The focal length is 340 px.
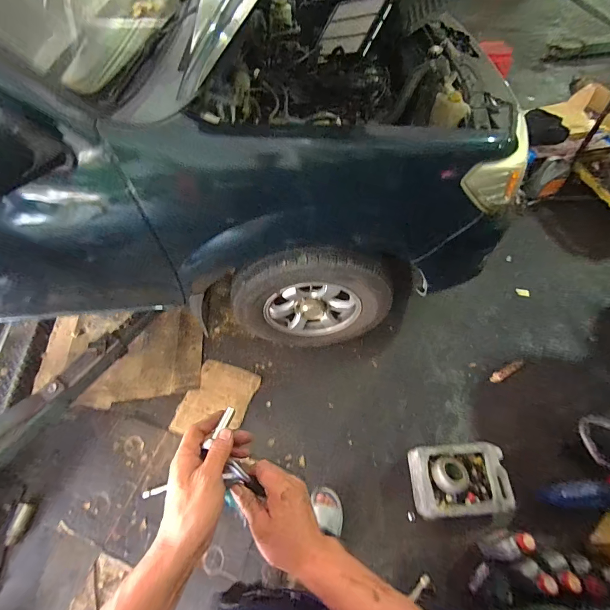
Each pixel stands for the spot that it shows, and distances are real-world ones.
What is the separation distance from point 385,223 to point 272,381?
2.948 feet

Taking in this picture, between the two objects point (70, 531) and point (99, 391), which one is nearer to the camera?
point (70, 531)

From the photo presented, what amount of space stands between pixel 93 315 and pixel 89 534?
103.5 cm

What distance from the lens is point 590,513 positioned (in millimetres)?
1261

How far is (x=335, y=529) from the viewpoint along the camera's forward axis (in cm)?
126.7

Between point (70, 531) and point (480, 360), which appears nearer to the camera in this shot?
point (70, 531)

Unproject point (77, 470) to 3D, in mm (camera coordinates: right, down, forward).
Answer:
(-972, 710, 1454)

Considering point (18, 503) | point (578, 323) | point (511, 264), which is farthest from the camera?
point (511, 264)

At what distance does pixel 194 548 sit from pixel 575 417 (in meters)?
1.832

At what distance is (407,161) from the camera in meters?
1.287

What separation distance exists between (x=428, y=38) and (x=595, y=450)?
5.950ft

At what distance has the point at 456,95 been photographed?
1.093 metres

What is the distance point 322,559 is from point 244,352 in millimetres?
1402

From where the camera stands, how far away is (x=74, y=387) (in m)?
1.471

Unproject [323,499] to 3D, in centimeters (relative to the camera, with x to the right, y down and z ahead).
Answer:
(7.4, 76.3, 133.0)

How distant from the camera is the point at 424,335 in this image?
1.752 metres

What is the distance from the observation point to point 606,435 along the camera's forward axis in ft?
4.489

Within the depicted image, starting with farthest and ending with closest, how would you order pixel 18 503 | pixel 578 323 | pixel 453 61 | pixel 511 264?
pixel 511 264, pixel 578 323, pixel 18 503, pixel 453 61

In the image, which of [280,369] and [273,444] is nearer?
[273,444]

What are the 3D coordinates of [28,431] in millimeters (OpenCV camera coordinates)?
(-1171, 535, 1438)

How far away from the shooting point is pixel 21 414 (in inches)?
53.77

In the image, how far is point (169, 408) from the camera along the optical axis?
1.613 m

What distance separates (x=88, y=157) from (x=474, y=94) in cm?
114.6
